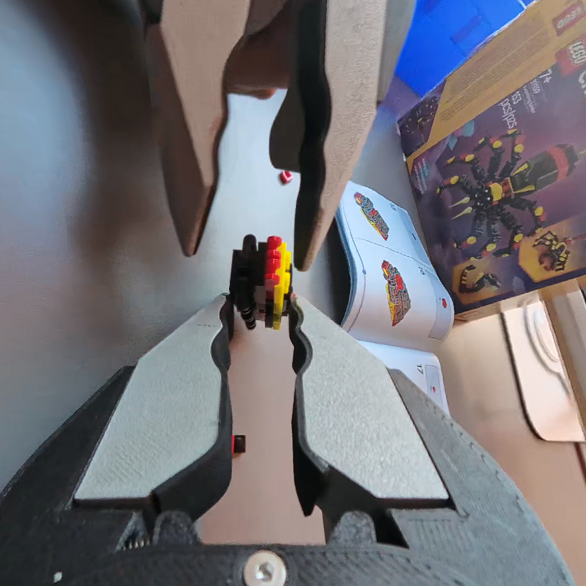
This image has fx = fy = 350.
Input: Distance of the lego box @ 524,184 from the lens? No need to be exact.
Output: About 28 cm
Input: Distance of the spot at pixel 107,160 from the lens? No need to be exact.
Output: About 16 cm
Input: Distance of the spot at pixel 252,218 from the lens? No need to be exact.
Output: About 21 cm
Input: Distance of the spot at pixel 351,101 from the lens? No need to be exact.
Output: About 14 cm
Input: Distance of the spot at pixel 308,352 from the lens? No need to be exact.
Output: About 10 cm
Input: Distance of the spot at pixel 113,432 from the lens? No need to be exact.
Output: About 7 cm
